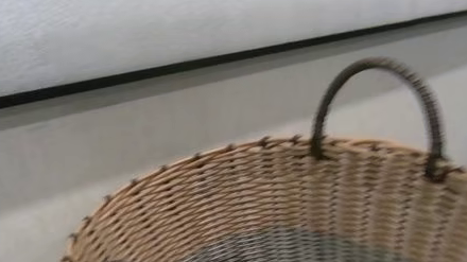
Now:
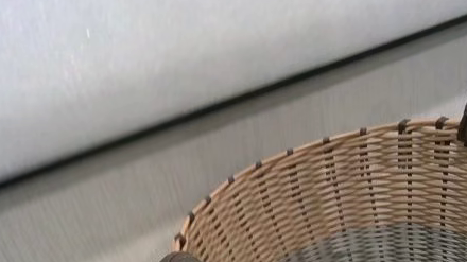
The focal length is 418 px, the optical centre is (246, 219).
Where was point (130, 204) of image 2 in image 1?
[0, 174]
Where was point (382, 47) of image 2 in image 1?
[278, 47]
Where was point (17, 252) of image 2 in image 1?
out of view
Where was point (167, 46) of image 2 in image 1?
[51, 9]
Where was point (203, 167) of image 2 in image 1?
[88, 143]
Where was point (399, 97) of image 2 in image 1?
[292, 98]
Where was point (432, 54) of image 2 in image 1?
[325, 63]
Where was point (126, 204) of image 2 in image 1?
out of view
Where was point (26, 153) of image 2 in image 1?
out of view
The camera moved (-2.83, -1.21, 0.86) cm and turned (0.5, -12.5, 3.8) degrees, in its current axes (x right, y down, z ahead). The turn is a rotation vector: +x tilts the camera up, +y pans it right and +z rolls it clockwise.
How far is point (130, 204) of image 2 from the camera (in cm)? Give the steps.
Same point in image 1: (0, 174)
Lens distortion: small
Corrected for the turn = (0, 174) rotated by (-0.5, 12.5, -3.8) degrees = (108, 194)
Disparity in x = 108 − 130 = -22 px
Pixels from centre = 108 − 246 = -138 px
Depth = (focal length × move right − pixels from centre × move ahead) / disparity = (418 × (-2.83) − (-138) × 0.86) / (-22) = (-1182.94 − (-118.68)) / (-22) = -1064.26 / (-22) = 48.4 cm
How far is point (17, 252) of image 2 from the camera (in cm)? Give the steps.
Same point in image 1: out of view, so can't triangulate
Estimated depth ≈ 43.5 cm
